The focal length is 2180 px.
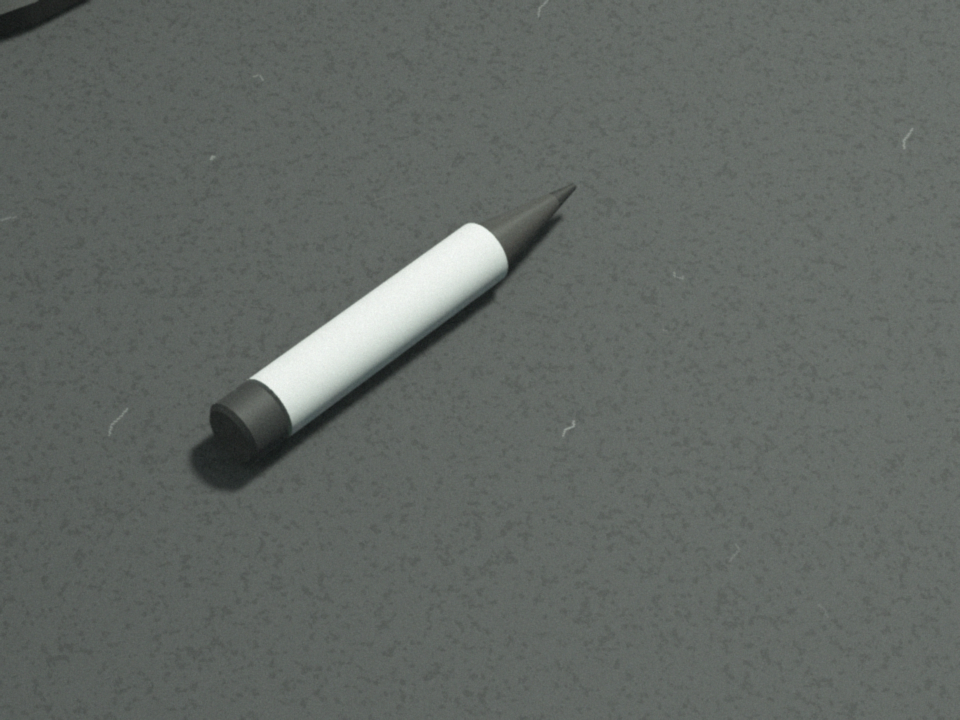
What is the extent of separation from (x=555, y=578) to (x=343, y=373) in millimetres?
57

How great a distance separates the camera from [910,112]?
0.494 meters

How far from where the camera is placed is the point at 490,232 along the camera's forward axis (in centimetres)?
44.3

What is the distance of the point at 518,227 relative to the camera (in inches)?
17.59

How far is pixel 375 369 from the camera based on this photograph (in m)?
0.425

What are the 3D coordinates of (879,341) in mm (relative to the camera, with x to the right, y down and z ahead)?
(82, -4, 449)

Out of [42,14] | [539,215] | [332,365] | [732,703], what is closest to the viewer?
[732,703]

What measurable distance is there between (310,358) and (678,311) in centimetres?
8.1

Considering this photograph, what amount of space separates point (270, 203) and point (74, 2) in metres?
0.074

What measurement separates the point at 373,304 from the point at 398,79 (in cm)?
8.0

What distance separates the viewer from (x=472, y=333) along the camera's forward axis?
44.1 cm

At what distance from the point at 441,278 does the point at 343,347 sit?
0.027 meters

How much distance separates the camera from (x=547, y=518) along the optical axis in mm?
413

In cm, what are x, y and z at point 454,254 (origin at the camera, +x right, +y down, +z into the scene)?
(-0.5, -2.1, 43.6)

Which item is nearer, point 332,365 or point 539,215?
point 332,365

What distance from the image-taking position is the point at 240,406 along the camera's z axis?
0.407 m

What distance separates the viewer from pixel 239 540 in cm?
40.4

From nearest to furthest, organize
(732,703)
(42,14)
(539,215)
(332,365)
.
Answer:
1. (732,703)
2. (332,365)
3. (539,215)
4. (42,14)

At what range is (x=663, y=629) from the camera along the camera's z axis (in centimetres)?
40.0

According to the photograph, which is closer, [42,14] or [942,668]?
[942,668]

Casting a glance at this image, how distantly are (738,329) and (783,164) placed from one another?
5.1cm

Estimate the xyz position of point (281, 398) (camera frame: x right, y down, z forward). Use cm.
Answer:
(-3.7, 0.7, 41.0)
